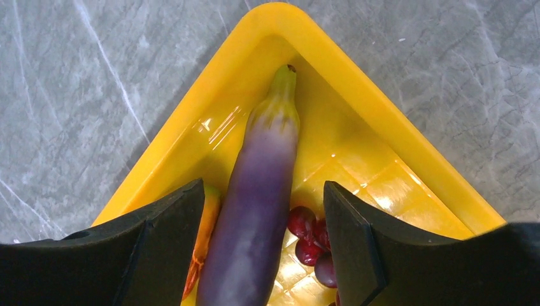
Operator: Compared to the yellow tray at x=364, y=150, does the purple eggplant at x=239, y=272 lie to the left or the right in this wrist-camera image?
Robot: left
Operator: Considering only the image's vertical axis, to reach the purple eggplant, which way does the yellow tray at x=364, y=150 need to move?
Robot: down
